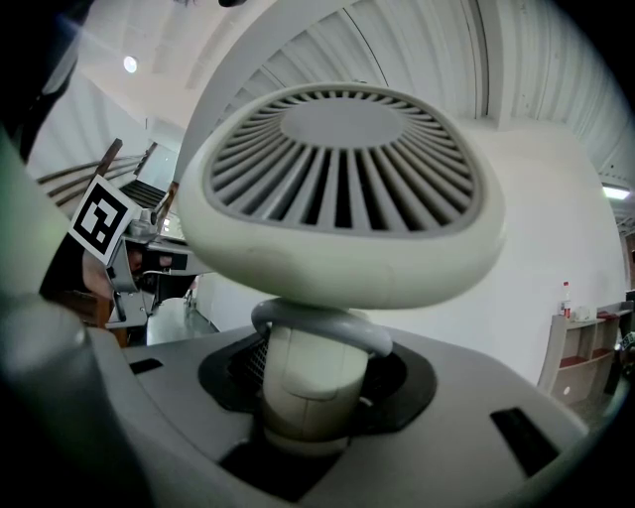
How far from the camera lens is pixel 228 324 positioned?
190.4cm

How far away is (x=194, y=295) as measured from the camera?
3170 mm

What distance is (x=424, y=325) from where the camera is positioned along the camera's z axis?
0.681m

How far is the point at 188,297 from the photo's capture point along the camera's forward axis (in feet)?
10.443

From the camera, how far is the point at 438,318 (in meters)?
0.656
